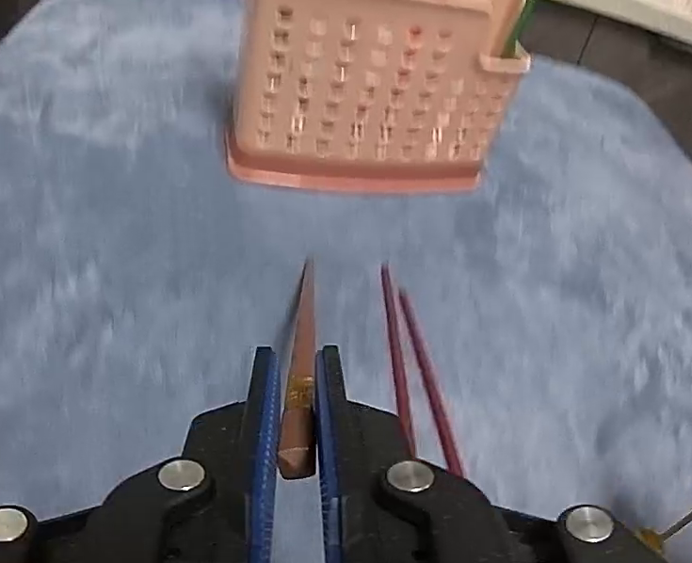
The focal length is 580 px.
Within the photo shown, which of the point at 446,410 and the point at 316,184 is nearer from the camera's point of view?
the point at 446,410

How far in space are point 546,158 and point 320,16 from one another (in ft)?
0.866

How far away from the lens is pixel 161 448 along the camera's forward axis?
0.247 metres

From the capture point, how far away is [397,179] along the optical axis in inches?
15.46

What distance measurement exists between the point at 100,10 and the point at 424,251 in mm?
386

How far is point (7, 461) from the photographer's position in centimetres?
22.0

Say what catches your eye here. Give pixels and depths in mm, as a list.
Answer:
- blue-grey plush cloth (32, 280): 282 mm
- pink perforated utensil basket (371, 91): 335 mm

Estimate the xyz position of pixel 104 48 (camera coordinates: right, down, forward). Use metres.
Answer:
(-0.205, -0.195, 0.433)

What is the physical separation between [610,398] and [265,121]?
0.893ft

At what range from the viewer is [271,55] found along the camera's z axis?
11.98 inches

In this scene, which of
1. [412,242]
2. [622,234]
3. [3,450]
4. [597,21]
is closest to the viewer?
[3,450]

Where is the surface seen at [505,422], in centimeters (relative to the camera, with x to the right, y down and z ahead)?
(8.6, 7.7, 29.9)

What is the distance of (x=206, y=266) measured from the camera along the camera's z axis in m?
0.317

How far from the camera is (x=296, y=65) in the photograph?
311mm

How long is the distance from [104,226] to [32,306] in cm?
6.8

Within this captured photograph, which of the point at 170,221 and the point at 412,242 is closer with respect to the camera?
the point at 170,221

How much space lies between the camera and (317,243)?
0.349 meters

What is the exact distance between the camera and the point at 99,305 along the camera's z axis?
0.933 ft
